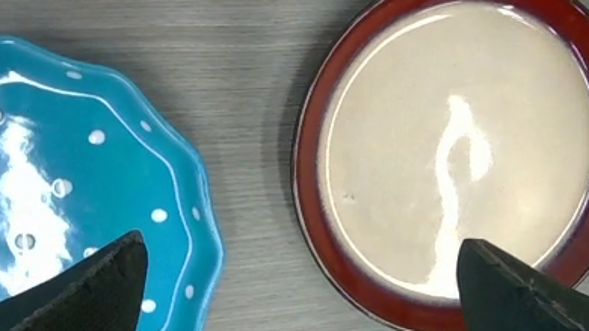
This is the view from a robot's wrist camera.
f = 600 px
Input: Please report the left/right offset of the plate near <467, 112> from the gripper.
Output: 8.7 cm to the right
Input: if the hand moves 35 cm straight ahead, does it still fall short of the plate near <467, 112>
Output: Nope
